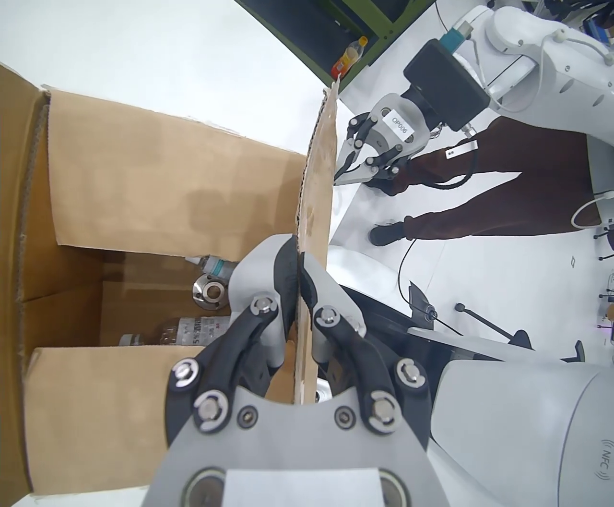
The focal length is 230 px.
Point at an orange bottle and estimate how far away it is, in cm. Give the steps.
Position in the image: (350, 56)
Opposite edges: (333, 77), (366, 37)
Span in pixels = sqrt((366 - 333)**2 + (77 - 37)**2) = 52 px
Actual span ~ 19.2 cm
Depth = focal length * actual span / span in pixels = 230 * 19.2 / 52 = 84.9 cm
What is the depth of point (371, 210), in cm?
122.3
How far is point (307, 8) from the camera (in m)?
0.952
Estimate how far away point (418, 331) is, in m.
0.664
